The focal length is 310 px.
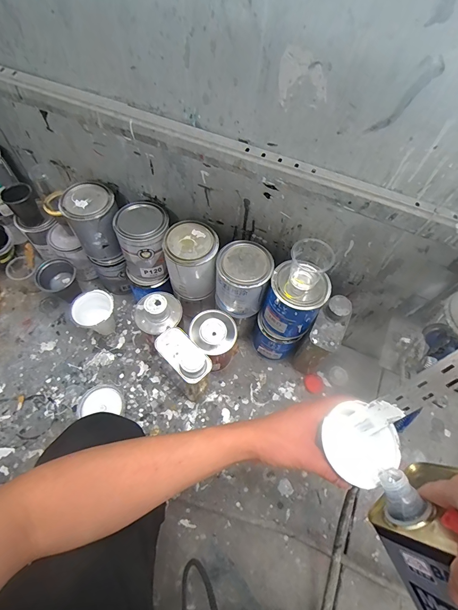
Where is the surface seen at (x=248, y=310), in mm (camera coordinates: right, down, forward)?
(40, 11, 656)

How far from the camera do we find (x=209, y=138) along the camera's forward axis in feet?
1.523

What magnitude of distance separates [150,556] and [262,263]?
0.470m

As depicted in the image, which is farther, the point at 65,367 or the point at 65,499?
the point at 65,367

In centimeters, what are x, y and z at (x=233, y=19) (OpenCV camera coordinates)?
(0.5, -31.7, 34.9)

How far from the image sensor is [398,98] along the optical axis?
0.345 metres

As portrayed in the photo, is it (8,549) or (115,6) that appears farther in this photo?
(115,6)

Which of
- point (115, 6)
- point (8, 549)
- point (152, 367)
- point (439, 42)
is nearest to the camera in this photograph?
point (8, 549)

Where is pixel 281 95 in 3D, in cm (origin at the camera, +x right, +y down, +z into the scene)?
(6.5, -26.0, 39.0)

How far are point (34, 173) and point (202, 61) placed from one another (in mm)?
457

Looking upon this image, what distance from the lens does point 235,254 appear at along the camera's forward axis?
23.82 inches

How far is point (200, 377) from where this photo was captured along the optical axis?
57.7 cm

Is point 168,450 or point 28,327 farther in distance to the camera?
point 28,327

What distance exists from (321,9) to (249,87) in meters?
0.109

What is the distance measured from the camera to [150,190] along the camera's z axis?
64.0 centimetres

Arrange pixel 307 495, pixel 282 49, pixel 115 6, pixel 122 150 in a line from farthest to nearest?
1. pixel 307 495
2. pixel 122 150
3. pixel 115 6
4. pixel 282 49

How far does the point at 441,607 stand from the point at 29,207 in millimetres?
959

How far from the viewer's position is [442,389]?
32.6 centimetres

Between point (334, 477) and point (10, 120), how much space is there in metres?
0.854

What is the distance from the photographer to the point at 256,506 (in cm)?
63.7

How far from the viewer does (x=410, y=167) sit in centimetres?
39.8

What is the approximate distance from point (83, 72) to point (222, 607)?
930mm

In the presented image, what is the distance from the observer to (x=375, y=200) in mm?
422
